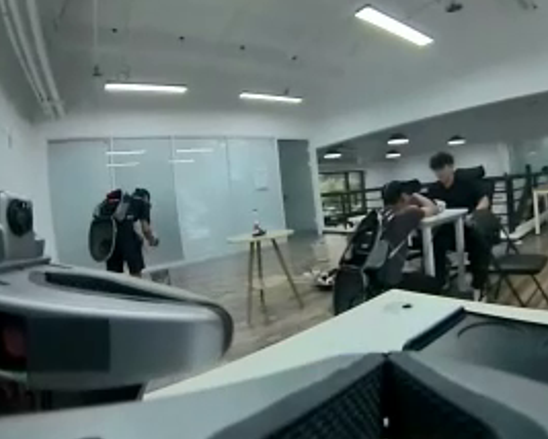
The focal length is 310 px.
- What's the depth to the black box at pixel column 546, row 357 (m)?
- 0.21 m
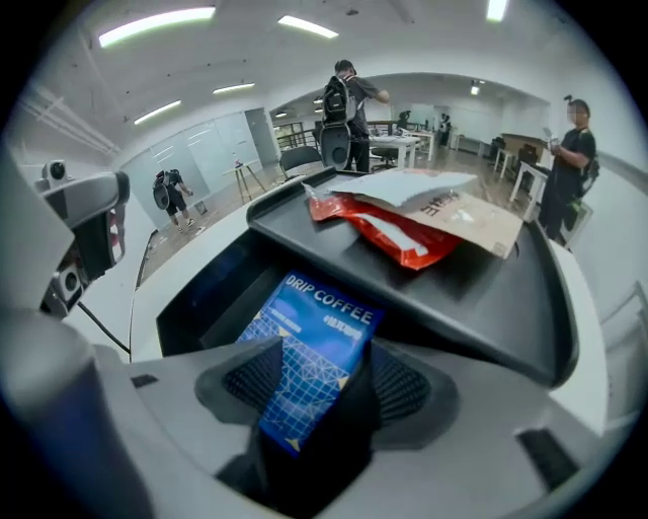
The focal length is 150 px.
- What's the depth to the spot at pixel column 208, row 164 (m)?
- 3.61 m
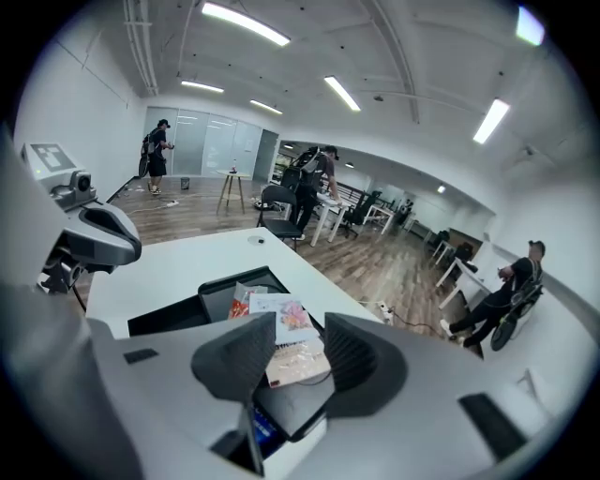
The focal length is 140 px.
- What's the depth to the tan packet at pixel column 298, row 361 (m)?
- 0.14 m
